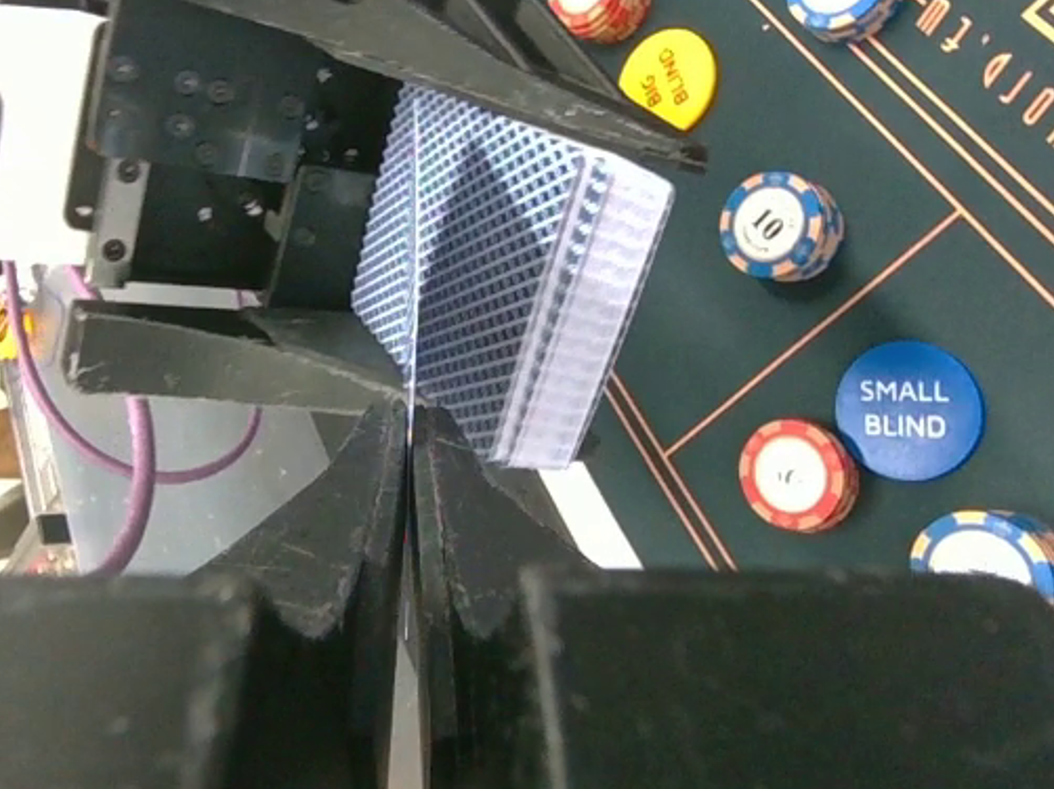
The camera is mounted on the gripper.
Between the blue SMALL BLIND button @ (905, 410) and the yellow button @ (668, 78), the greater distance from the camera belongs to the yellow button.
